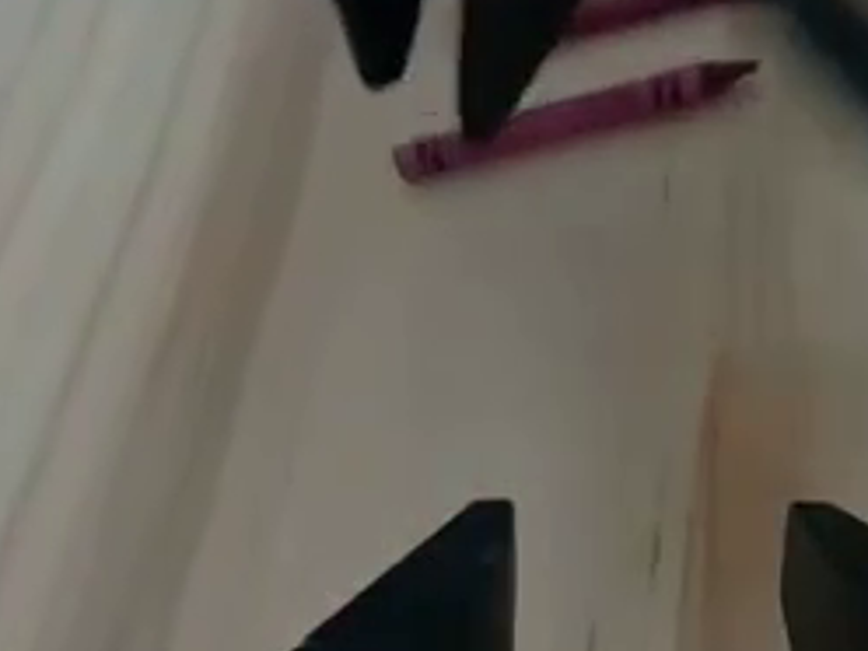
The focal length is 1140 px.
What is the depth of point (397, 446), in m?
0.247
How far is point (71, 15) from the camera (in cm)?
36.3
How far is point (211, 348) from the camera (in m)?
0.274
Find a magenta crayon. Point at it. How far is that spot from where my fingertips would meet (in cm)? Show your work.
Where the fingertips would meet: pixel (661, 561), depth ≈ 11.0 cm
Magenta crayon: pixel (684, 89), depth ≈ 27.9 cm
Ahead = object depth − fingertip depth = 27.9 − 11.0 = 16.9 cm
Right of the fingertips ≈ 2.1 cm
Down from the fingertips ≈ -8.6 cm
Distance = √(ahead² + right² + down²) = √(16.9² + 2.1² + (-8.6)²) = 19.1 cm
